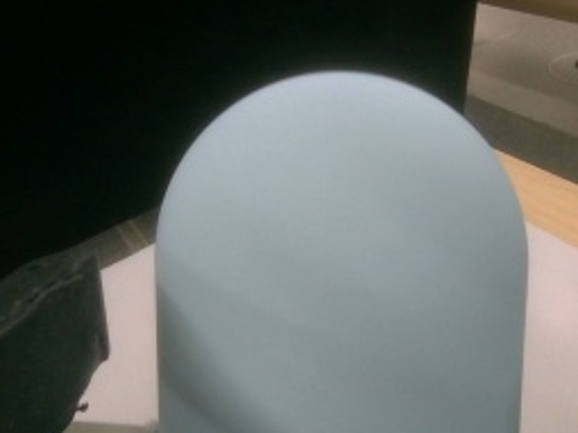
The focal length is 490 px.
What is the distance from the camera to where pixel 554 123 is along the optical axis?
5.663 ft

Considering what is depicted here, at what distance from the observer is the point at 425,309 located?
86 mm

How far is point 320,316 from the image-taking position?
8.7 centimetres

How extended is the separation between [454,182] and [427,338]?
0.03 meters

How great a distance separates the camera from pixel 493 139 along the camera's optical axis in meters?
1.71

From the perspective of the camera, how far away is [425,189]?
0.09 metres

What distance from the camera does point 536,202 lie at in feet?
1.47

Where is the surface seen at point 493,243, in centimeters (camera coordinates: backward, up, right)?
(-8.8, -0.5, 3.7)

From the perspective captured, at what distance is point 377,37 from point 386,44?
1.82 inches

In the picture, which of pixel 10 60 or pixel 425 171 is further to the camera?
pixel 10 60

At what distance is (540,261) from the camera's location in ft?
1.19

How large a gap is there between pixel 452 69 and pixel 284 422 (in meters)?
1.41

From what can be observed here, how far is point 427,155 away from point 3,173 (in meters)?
0.78

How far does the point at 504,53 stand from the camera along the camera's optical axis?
7.353 ft

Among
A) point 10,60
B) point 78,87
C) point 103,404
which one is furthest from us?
point 78,87

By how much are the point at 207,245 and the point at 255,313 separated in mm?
15

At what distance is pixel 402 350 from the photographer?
0.09 m

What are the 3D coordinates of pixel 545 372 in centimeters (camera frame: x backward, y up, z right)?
(-29.4, -9.6, 15.7)

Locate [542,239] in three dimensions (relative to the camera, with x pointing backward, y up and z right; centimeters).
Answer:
(-38.2, -1.8, 20.0)

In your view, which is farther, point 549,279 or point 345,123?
point 549,279

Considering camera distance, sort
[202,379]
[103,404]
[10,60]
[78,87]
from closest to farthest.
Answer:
[202,379], [103,404], [10,60], [78,87]

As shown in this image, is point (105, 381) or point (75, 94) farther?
point (75, 94)
